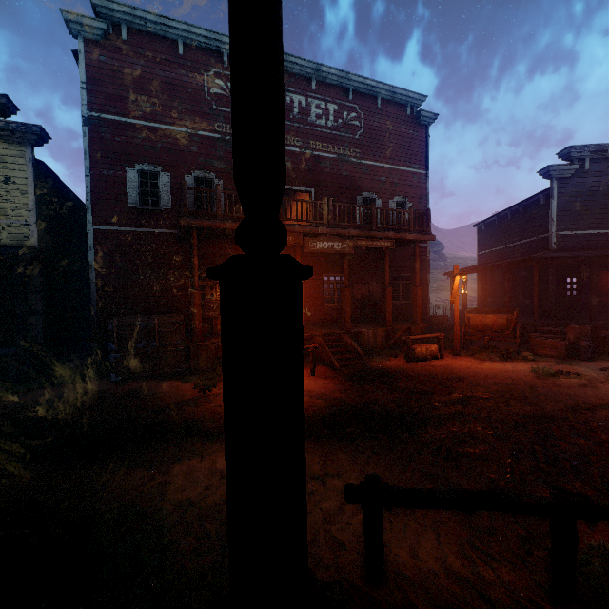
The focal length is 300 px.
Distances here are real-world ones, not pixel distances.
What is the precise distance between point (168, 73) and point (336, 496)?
588 inches

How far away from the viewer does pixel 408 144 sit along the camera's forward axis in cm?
1642

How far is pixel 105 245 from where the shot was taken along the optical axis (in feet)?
36.4

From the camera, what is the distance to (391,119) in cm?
1593

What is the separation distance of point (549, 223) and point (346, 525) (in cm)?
1718

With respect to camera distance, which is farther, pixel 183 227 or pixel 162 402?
pixel 183 227

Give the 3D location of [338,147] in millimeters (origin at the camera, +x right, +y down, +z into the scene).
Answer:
(1635, -7578, 14742)

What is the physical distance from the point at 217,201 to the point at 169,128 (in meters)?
4.90

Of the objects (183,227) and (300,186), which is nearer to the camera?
(183,227)

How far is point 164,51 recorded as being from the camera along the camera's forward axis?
11672mm

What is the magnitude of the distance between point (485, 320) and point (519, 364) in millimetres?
1848

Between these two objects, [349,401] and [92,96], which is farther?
[92,96]

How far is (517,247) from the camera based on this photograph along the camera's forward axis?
1736cm

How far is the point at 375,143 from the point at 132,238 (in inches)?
486

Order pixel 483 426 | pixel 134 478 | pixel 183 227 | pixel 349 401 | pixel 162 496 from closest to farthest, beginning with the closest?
pixel 162 496 < pixel 134 478 < pixel 483 426 < pixel 349 401 < pixel 183 227

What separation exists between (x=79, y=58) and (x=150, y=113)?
2598mm

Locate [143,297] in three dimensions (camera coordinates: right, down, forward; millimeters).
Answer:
(-6170, -273, 11648)

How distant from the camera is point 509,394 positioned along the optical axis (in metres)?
7.25

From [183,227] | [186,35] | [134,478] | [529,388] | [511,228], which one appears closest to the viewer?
[134,478]

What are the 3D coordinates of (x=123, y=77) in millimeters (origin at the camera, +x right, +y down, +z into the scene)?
(-6655, -8332, 11180)

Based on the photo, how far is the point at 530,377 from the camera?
8.59 metres

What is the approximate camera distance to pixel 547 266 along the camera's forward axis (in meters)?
14.8

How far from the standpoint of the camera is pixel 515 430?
543 centimetres
